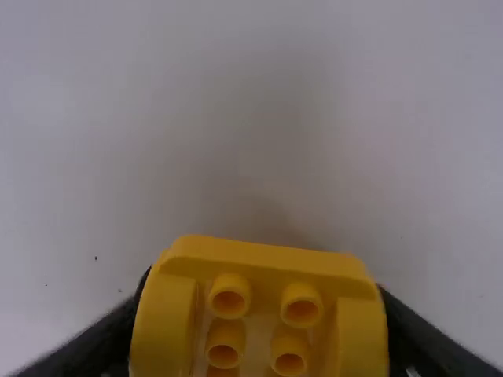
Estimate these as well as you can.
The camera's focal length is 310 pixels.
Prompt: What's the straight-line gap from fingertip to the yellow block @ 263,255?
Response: 2.7 cm

